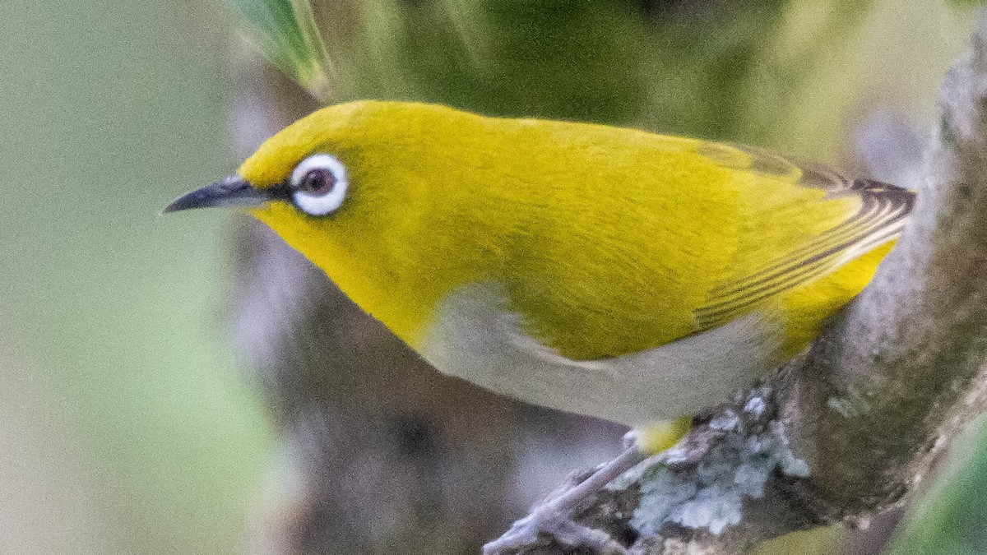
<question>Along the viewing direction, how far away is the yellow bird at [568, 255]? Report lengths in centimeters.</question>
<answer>It's 13.3 cm away.</answer>
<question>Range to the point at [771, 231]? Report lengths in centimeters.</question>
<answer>That's 13.9 cm.</answer>
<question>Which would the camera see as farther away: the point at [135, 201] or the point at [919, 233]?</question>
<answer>I think the point at [135, 201].</answer>
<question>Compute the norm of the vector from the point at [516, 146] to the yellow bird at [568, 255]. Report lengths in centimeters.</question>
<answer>Approximately 1.4 cm.</answer>
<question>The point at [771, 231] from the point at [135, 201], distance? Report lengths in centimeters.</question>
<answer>I'd say 7.7 cm.</answer>
